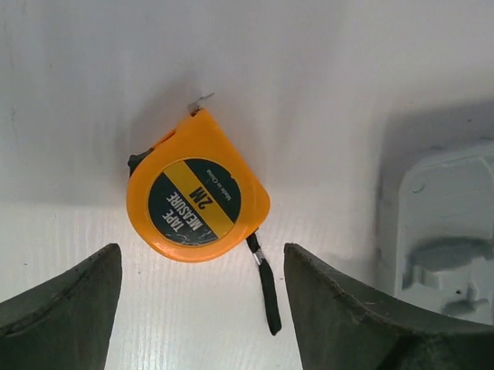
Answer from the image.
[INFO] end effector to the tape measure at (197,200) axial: 2 centimetres
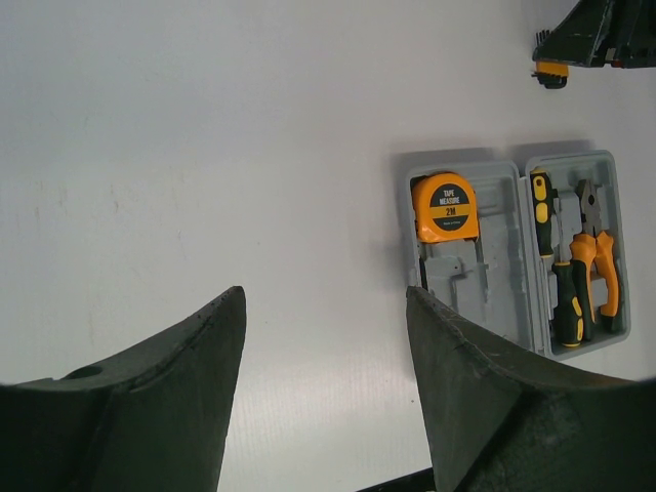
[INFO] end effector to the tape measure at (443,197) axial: 17 centimetres
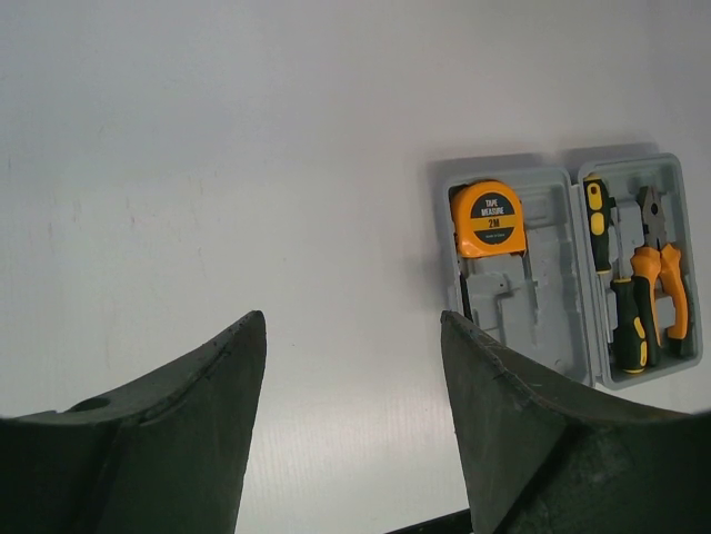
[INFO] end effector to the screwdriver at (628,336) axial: 11 centimetres
